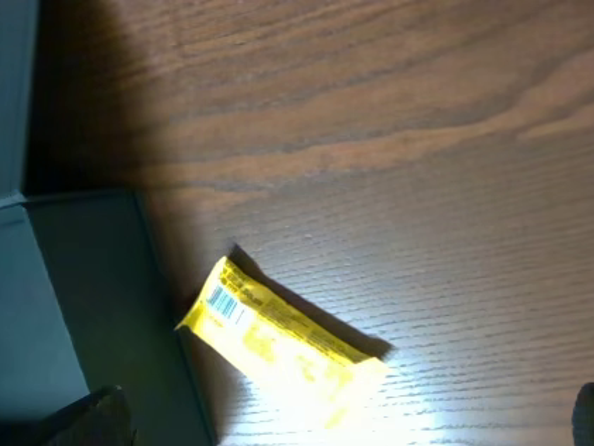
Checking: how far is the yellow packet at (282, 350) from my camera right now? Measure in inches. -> 10.3
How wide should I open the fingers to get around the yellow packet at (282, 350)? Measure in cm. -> 5.0
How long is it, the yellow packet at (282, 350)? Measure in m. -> 0.113
